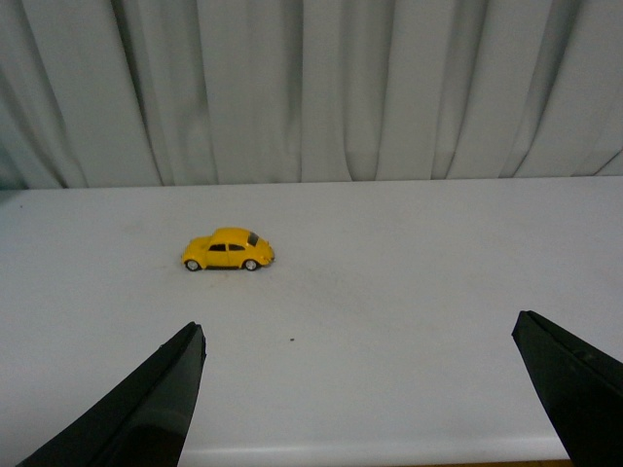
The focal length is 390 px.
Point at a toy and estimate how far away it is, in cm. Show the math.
Location: (235, 247)
Opposite edges: (186, 249), (271, 248)
Size in pixels = √((271 − 186)² + (249 − 248)²) = 85 px
Actual size ≈ 11.3 cm
Depth = focal length × actual size / size in pixels = 390 × 11.3 / 85 = 51.8 cm
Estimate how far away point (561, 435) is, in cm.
8.3
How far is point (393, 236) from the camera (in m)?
0.627
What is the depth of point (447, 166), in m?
0.695
